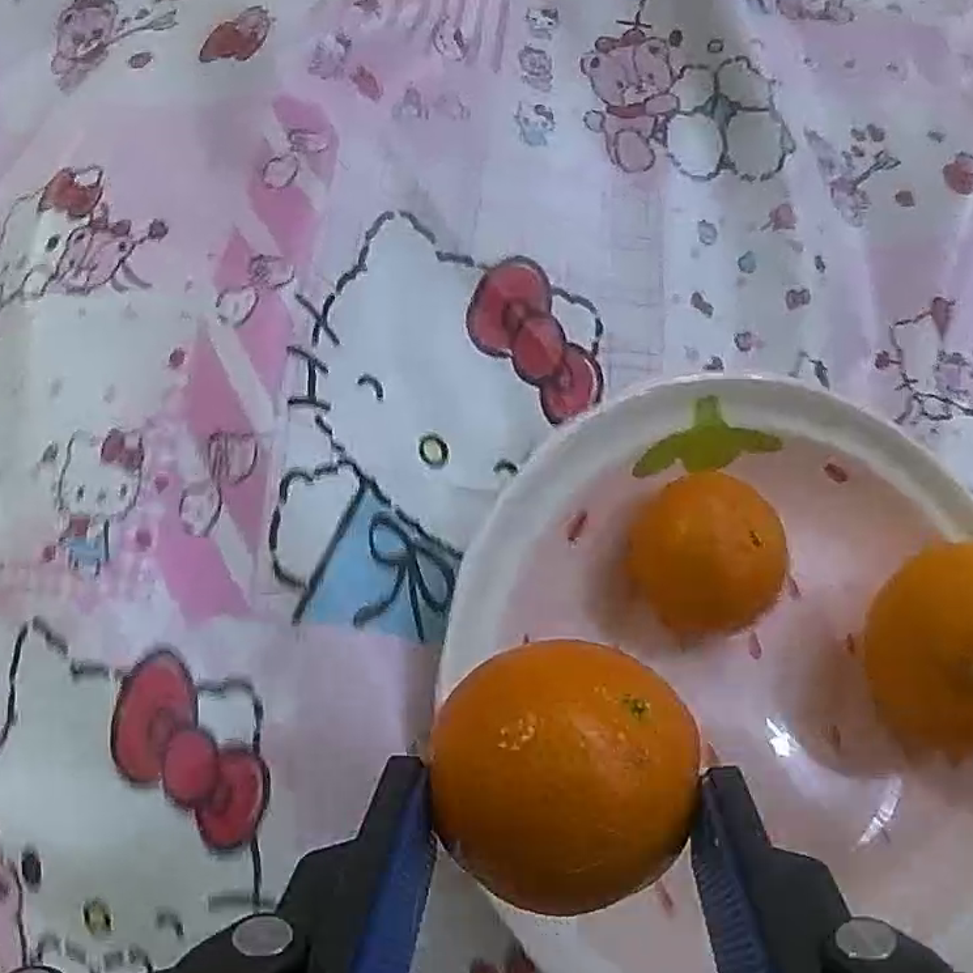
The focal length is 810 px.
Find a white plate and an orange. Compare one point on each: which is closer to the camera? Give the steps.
White plate: at (937, 849), depth ≈ 22.5 cm
Orange: at (566, 755), depth ≈ 10.6 cm
Comparison: 10.6 < 22.5
Closer to the camera: orange
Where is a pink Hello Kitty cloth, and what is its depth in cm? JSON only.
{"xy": [348, 111], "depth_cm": 23.1}
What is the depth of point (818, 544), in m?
0.248
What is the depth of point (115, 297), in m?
0.188
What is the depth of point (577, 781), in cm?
10.5
